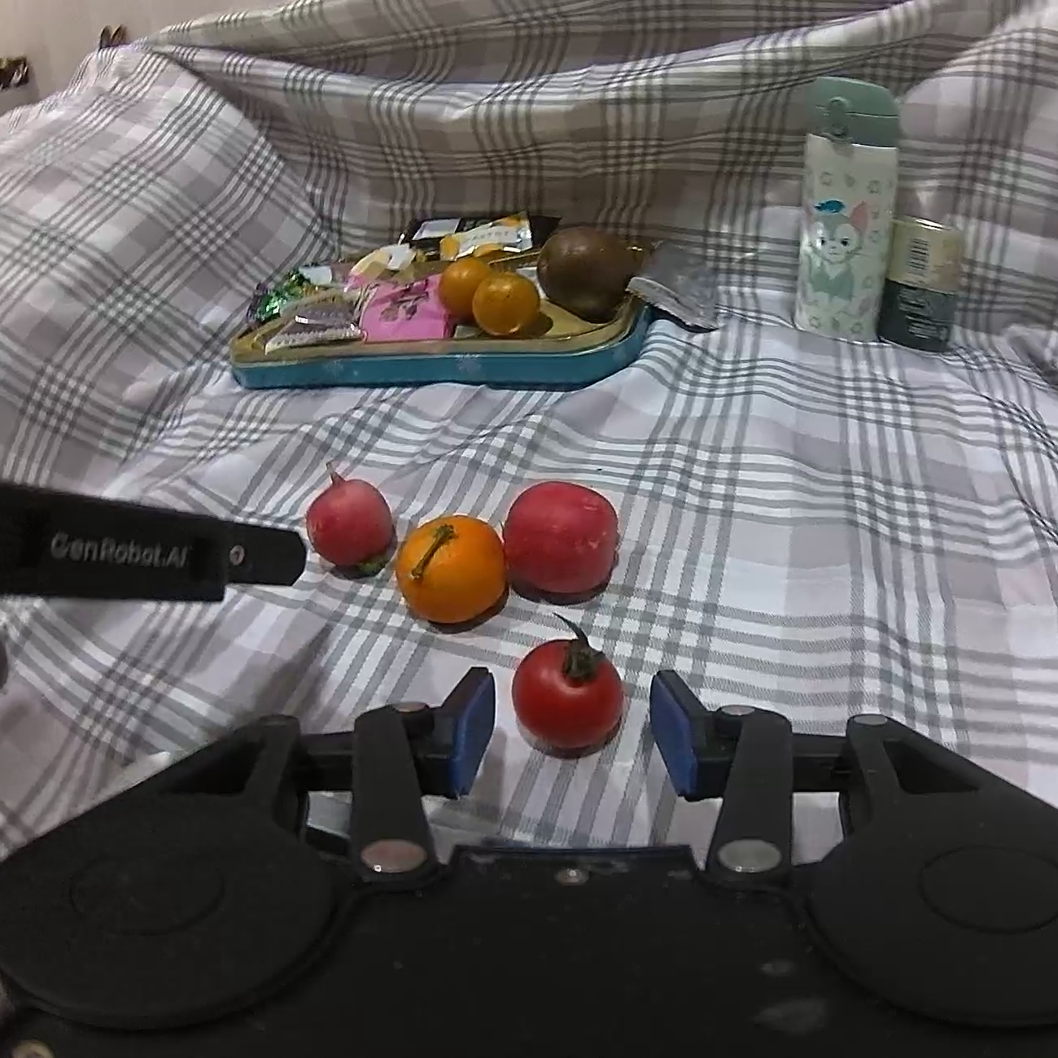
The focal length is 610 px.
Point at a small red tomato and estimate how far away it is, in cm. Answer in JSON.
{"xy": [568, 692], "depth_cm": 17.0}
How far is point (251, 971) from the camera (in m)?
0.036
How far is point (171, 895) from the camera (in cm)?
4.2
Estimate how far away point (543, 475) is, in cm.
28.6
